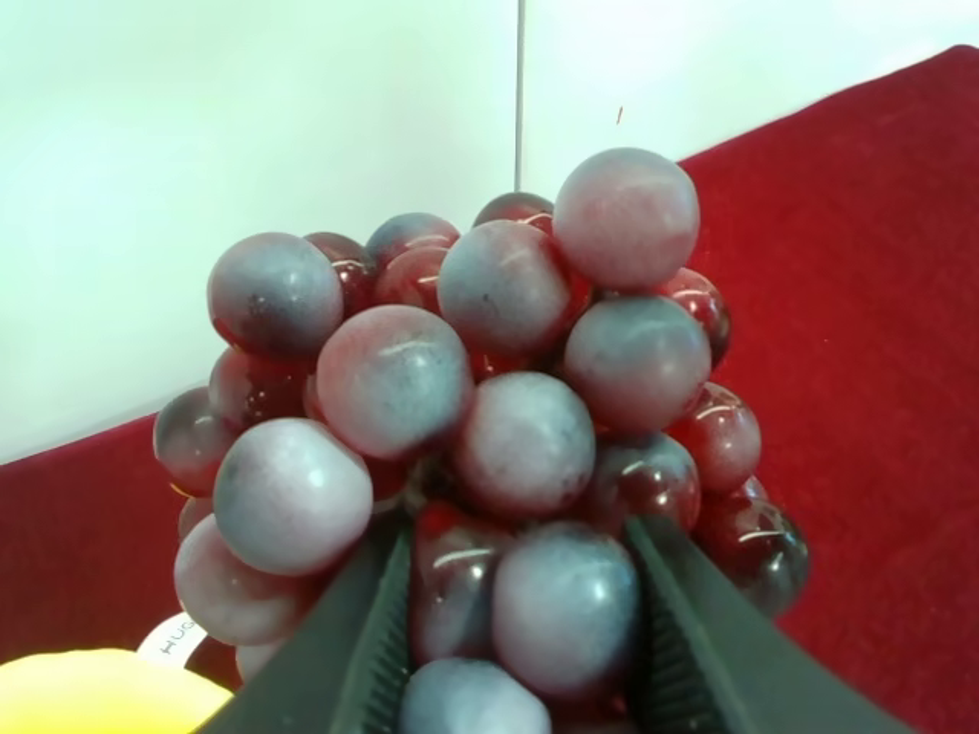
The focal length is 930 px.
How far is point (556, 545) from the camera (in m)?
0.10
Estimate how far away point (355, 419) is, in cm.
10.5
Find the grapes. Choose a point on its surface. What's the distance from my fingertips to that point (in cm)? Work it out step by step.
Where the fingertips would meet: at (522, 586), depth ~ 12.0 cm
Grapes: at (490, 412), depth ~ 11.0 cm
Forward = object depth - fingertip depth = 11.0 - 12.0 = -1.0 cm
Right of the fingertips ~ -0.4 cm
Down from the fingertips ~ -2.3 cm
Straight-line distance = sqrt(forward**2 + right**2 + down**2) = sqrt((-1.0)**2 + (-0.4)**2 + (-2.3)**2) = 2.5 cm
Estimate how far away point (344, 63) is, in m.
0.45
